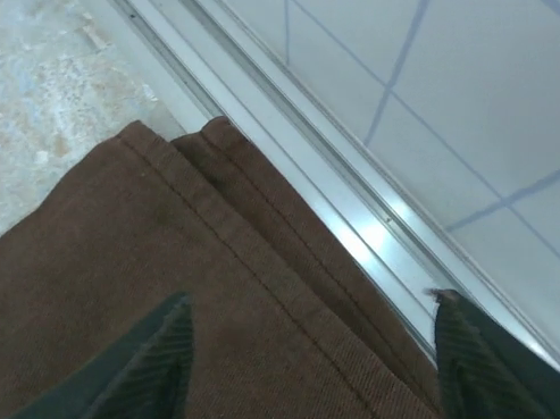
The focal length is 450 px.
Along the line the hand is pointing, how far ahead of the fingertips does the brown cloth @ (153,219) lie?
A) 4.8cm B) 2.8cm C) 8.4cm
C
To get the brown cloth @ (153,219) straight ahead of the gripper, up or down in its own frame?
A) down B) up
A
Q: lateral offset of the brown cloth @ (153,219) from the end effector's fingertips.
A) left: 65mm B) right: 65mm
A
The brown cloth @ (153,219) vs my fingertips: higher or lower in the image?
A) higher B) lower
A
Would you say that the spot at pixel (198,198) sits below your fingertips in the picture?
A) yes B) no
B
